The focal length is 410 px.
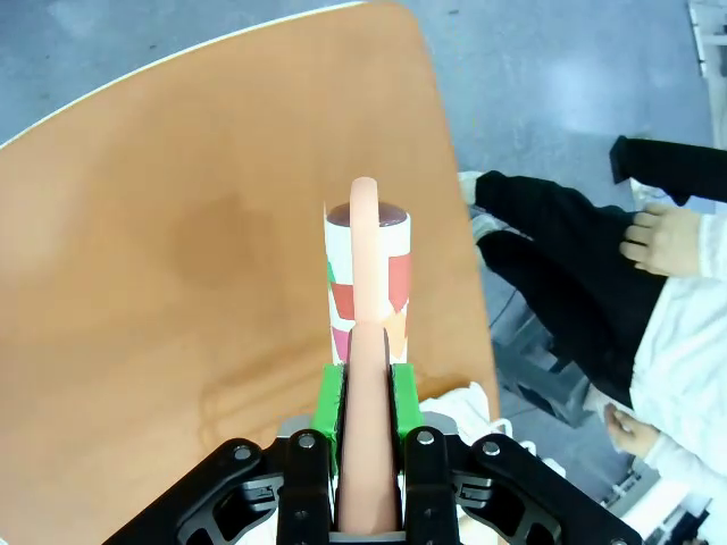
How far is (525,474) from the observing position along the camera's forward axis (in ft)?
0.285

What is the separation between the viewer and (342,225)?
17.2 cm

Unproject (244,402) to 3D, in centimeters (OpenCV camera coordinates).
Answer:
(-9.5, 10.0, 31.4)

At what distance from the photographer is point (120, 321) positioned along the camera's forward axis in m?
0.257

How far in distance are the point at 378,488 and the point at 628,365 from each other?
0.637 m

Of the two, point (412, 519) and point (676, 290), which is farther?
point (676, 290)

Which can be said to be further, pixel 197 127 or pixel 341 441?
pixel 197 127

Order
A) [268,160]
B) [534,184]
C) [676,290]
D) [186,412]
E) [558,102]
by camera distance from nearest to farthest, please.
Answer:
[268,160] < [186,412] < [676,290] < [534,184] < [558,102]

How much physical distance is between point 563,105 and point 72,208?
149.9cm

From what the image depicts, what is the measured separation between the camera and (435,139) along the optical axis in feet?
1.013

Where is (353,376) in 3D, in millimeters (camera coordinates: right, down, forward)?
(-3, 33, 135)

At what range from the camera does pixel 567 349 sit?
2.514 feet

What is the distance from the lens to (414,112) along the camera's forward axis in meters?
0.296

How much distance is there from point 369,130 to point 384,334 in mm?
185

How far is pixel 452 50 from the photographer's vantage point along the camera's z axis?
1.061m

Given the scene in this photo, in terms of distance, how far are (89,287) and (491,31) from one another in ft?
4.217

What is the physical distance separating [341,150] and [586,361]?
648 mm

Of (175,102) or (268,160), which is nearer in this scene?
(175,102)

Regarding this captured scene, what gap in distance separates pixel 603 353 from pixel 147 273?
0.698 metres

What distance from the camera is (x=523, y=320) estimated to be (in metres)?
1.534

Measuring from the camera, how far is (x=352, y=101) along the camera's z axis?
0.908 feet

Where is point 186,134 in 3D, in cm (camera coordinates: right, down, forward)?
(-11.4, -9.4, 24.1)

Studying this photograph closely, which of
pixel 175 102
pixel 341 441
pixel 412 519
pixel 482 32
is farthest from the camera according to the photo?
pixel 482 32
